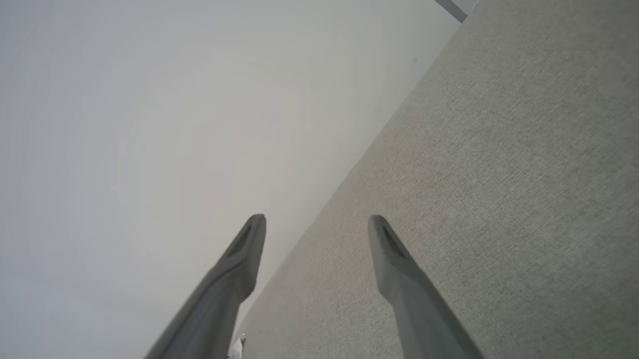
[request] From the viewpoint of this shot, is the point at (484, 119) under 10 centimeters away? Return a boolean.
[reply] False
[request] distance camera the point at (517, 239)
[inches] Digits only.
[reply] 6.1
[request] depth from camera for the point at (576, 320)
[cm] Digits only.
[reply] 11.7
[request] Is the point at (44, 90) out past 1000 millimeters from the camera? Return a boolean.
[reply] False
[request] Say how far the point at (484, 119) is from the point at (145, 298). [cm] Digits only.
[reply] 111.2
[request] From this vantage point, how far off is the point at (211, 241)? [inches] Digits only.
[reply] 30.3
